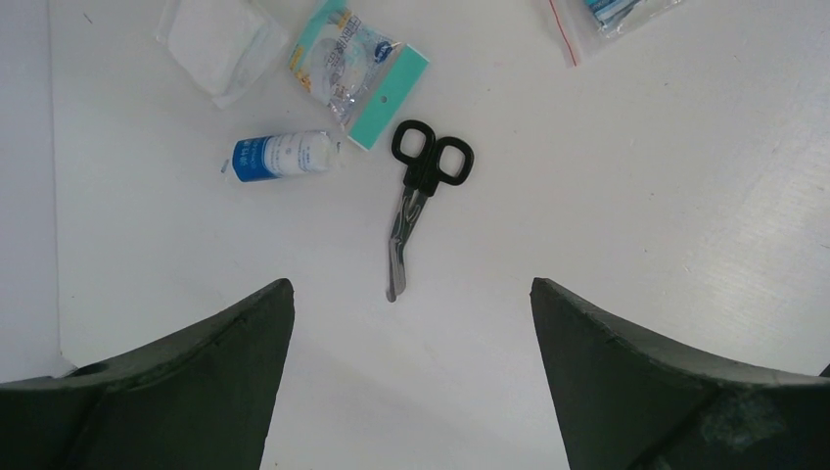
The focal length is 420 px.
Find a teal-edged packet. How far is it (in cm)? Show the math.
Pixel: (358, 69)
Edge pixels: (300, 37), (400, 106)
Size in pixels = √((400 - 300)² + (106 - 37)²) = 121 px
Physical size ≈ 8.8 cm
Distance from the camera = focal length × physical size / size in pixels = 420 × 8.8 / 121 = 30.5 cm
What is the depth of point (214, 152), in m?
0.382
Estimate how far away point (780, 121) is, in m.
0.230
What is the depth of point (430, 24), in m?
0.284
